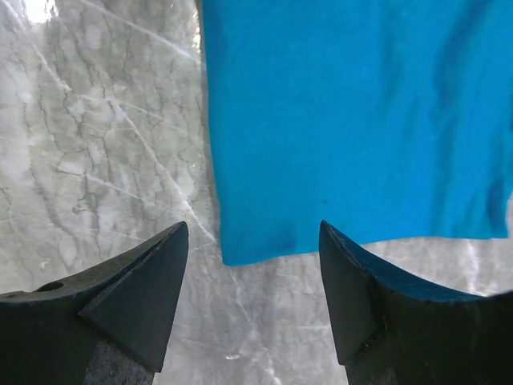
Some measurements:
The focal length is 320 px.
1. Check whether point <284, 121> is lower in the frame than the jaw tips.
No.
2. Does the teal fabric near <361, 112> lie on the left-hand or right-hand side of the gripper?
Right.
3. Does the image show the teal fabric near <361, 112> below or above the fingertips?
Above.
